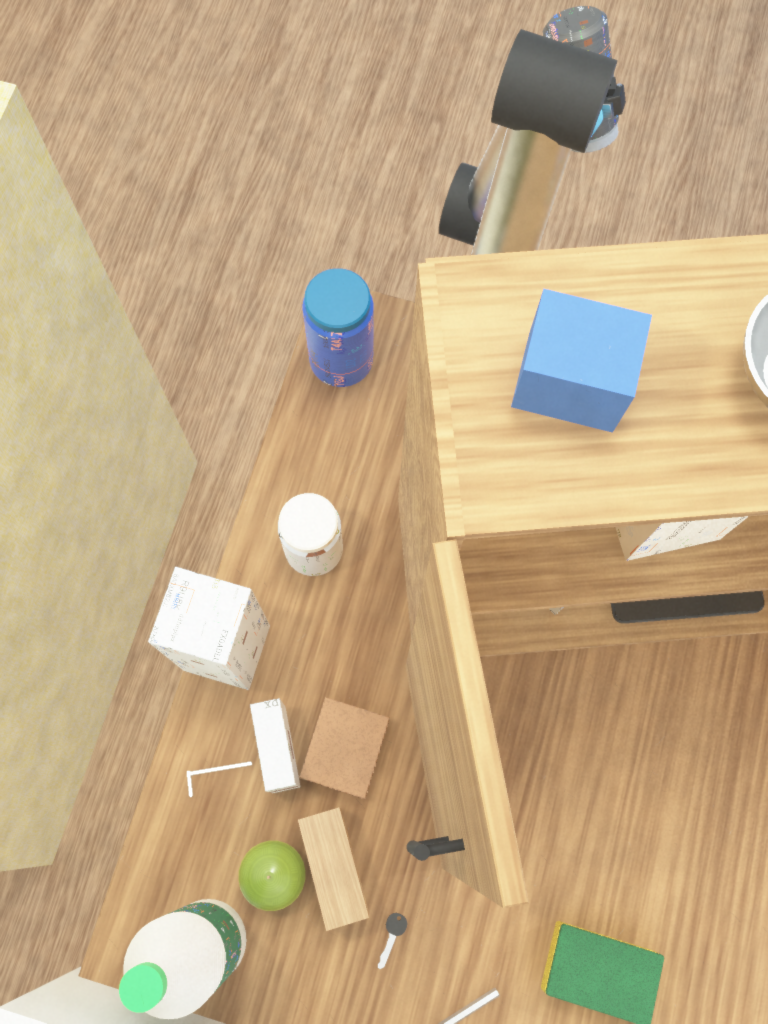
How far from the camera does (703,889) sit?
1026 mm

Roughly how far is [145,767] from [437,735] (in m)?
1.29

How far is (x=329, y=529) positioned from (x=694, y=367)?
459 mm

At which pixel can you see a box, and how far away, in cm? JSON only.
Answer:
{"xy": [344, 748], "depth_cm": 103.3}

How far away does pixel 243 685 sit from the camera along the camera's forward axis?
3.414ft

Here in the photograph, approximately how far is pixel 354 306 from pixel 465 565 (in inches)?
12.74

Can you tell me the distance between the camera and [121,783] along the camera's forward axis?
1949 mm

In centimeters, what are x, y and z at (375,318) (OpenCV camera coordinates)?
(-1.0, -22.1, 119.7)

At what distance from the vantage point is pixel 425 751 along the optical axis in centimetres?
98.2

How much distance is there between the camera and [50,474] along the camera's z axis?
1.40 meters

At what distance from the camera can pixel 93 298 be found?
137.6 centimetres

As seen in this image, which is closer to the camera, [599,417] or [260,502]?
[599,417]

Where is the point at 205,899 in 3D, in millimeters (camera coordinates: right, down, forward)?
(-173, 376, 1016)

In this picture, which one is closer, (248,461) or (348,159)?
(248,461)

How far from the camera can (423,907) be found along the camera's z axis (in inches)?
40.09

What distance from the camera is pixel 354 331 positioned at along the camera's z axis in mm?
1050

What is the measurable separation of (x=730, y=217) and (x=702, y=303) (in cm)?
182.6

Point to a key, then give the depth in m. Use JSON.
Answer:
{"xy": [394, 931], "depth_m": 1.009}

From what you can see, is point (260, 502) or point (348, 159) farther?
point (348, 159)
